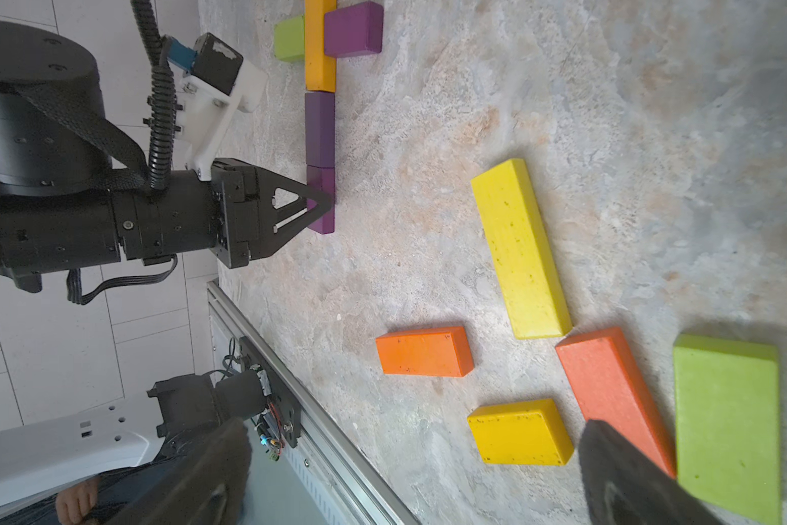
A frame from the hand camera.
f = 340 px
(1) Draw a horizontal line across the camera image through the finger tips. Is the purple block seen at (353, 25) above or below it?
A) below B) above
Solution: B
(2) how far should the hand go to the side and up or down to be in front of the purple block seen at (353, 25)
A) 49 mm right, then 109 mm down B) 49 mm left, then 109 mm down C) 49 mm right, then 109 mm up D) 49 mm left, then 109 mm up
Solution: D
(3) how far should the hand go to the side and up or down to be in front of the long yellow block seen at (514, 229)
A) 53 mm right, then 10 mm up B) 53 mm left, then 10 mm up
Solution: A
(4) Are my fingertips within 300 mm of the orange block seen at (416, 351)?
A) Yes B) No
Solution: A
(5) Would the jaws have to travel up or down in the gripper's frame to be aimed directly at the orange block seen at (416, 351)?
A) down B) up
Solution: A
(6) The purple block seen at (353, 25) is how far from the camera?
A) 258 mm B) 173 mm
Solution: A
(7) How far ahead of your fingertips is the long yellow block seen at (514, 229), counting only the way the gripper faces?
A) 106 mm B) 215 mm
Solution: A
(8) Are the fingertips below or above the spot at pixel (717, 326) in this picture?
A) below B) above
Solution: A
